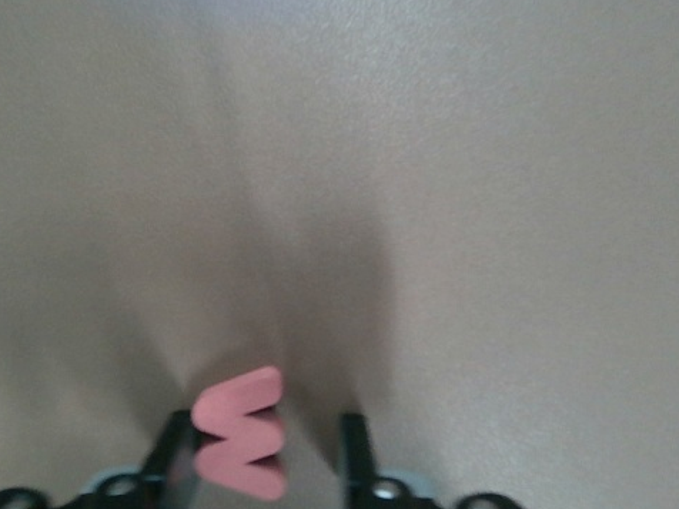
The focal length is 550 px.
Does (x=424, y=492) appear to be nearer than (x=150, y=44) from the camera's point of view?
No

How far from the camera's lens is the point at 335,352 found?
0.507 feet

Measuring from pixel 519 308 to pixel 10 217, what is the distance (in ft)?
0.463

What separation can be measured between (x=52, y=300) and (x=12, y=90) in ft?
0.186

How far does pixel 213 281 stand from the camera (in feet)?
0.490

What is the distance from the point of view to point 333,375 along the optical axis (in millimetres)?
156

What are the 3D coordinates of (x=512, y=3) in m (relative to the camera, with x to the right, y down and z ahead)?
(0.045, -0.065, 0.144)

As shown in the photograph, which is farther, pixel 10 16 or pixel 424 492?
pixel 424 492

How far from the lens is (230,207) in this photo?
147 mm

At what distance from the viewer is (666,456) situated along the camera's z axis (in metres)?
0.166

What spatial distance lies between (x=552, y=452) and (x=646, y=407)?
0.098ft

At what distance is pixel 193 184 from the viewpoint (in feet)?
0.475

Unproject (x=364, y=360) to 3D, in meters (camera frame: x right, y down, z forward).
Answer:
(0.007, 0.029, 0.155)

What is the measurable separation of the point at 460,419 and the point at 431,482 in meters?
0.021

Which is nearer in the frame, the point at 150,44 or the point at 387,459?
the point at 150,44

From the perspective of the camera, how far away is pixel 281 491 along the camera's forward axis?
15.6 cm

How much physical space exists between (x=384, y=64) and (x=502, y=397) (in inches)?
3.84

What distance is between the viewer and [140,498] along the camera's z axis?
0.113 meters

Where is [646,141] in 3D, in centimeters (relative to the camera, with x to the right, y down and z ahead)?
(8.2, -3.0, 15.2)

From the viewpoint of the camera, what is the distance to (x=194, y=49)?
0.140 meters

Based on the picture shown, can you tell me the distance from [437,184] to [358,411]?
67 mm
